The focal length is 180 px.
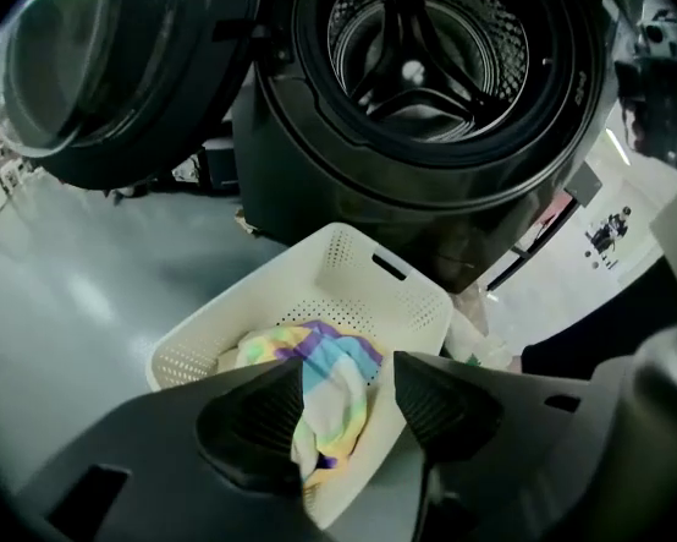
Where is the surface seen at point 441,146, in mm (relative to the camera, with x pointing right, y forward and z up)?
(152, 216, 183)

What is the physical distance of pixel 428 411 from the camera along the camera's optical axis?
59 millimetres

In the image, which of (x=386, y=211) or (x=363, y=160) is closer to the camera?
(x=363, y=160)

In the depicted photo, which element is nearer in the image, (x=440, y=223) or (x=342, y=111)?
(x=342, y=111)

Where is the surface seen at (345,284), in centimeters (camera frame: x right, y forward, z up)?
(1.4, 38.2, -2.8)

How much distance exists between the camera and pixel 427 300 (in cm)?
29.8

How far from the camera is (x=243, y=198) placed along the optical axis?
0.38 meters

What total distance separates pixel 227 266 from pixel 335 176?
33.1 cm

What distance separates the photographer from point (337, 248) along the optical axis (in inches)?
14.33

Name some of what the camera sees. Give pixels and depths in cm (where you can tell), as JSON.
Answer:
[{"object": "pastel striped cloth", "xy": [325, 392]}, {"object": "cream perforated basket", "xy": [353, 267], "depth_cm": 36.1}]

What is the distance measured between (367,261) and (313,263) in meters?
0.10

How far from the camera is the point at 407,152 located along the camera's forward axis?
235mm

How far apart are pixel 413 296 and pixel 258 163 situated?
37.6 cm

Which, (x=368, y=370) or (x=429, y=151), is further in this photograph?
(x=368, y=370)

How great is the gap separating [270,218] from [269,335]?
258mm

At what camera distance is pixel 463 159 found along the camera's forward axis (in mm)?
217

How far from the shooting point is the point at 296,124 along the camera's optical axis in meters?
0.23

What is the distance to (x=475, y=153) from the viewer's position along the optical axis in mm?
207
